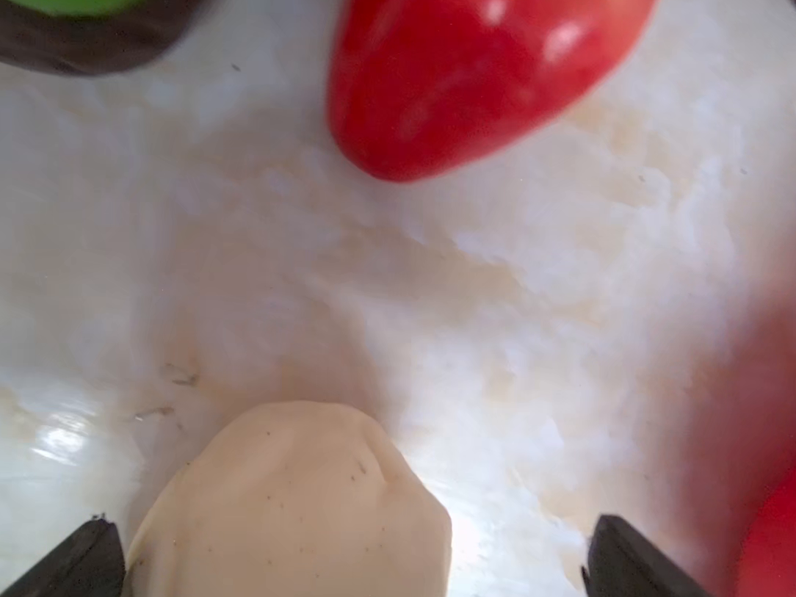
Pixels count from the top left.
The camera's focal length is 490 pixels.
After a horizontal flip of the image, would the strawberry at column 490, row 1 sit on the right side of the dark fruit at column 80, row 44?
Options: no | yes
no
With x increasing to the right across the image, is the x-coordinate of the strawberry at column 490, row 1 less than that of the dark fruit at column 80, row 44?
Options: yes | no
no
